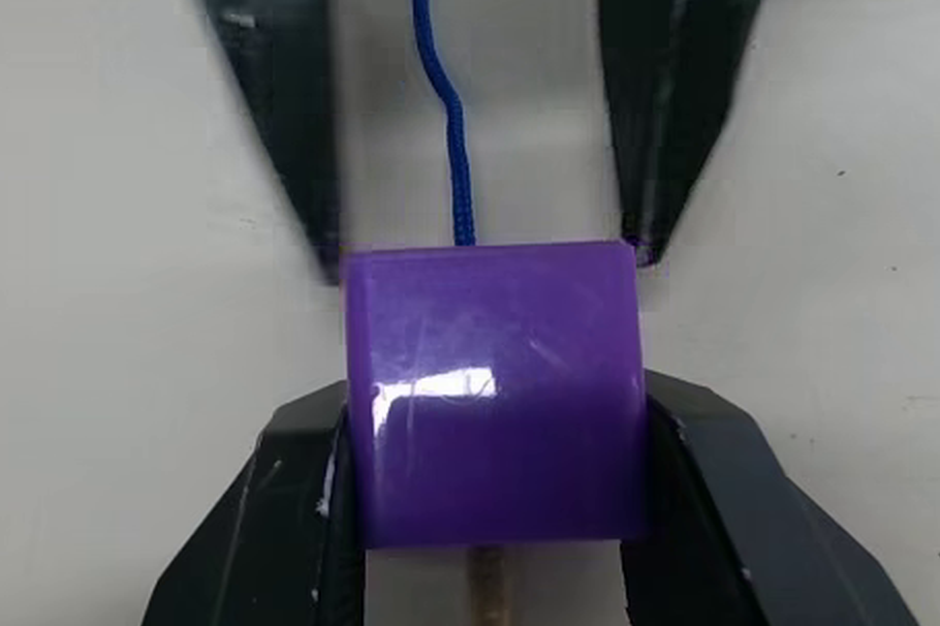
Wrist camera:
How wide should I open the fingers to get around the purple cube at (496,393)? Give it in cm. 2.9 cm.
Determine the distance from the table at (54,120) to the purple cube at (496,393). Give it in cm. 8.1 cm.
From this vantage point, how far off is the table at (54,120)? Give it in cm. 11.8 cm.
